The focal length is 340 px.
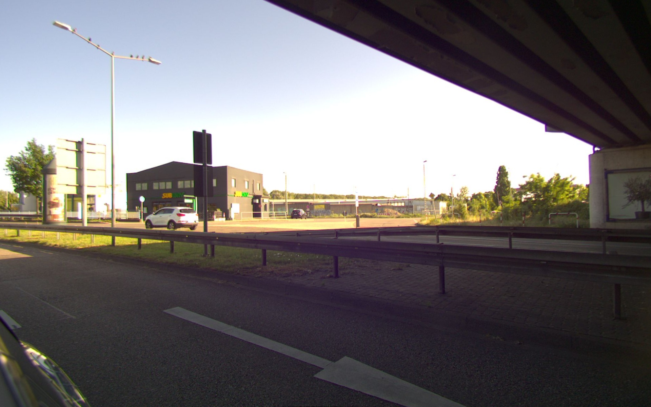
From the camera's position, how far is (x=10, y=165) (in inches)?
1606

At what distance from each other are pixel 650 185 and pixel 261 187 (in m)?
46.7

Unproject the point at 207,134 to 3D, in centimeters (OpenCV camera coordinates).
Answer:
(-329, -192, 986)

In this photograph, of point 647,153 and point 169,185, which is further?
point 169,185

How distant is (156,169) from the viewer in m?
50.2

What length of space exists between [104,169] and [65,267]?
13.9 metres

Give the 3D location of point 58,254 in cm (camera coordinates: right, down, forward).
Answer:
(-928, 181, 1198)

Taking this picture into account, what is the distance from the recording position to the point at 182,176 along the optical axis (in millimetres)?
48534

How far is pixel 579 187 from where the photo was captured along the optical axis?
48494mm

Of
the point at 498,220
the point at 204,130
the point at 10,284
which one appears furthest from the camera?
the point at 498,220

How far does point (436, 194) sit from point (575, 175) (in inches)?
1146

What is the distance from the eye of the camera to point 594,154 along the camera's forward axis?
1988 cm

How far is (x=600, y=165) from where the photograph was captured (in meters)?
19.6

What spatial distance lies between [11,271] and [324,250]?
839 centimetres

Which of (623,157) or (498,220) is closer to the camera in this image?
(623,157)

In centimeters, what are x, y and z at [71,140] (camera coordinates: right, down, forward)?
(-1427, -342, 1937)

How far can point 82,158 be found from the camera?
19.8 meters

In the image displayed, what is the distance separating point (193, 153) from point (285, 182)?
222 ft

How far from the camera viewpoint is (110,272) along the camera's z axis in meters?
8.46

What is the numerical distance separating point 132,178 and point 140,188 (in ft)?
7.30

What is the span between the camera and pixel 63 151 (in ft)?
62.6

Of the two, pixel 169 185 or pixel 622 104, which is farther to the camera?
pixel 169 185

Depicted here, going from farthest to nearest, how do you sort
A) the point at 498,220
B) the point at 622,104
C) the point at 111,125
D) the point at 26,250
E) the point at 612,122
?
the point at 498,220
the point at 111,125
the point at 612,122
the point at 26,250
the point at 622,104
